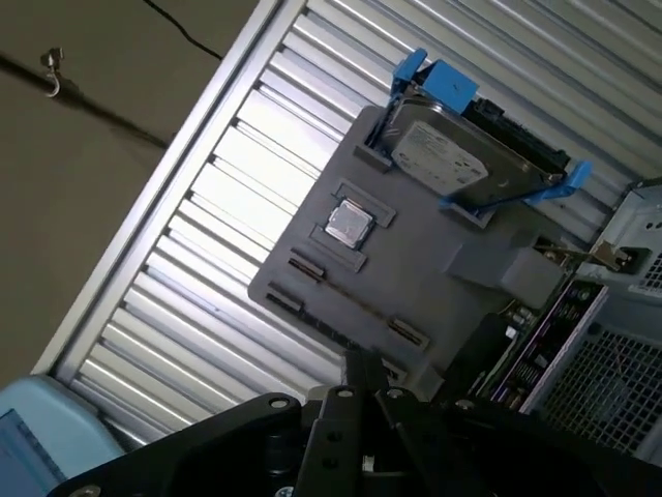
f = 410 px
Measure the width of the silver chip from the image. Use m. Leave out the unit.
Answer:
0.04
